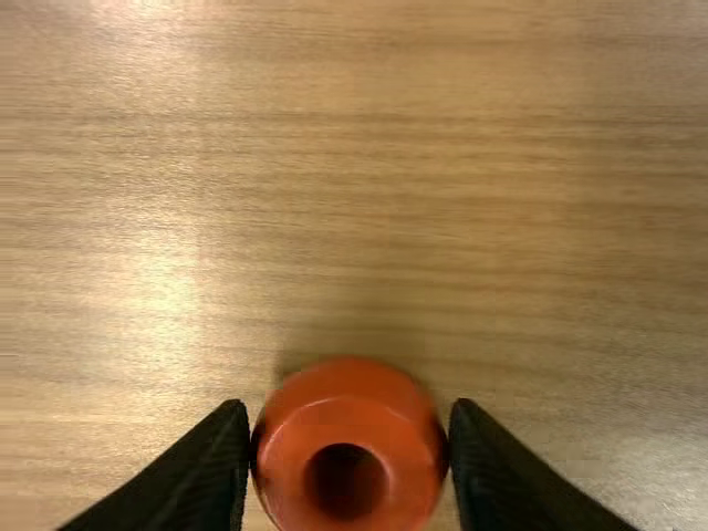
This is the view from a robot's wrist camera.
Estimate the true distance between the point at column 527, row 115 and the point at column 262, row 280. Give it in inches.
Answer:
2.8 inches.
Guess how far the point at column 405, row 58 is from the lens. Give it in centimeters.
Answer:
9.5 centimeters.
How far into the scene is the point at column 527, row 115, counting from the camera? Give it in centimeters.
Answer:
9.5 centimeters.
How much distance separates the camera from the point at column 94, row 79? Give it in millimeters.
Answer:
99 millimeters.
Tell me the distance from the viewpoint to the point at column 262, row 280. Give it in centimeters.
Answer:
10.4 centimeters.
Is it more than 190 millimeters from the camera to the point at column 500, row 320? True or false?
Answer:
False.
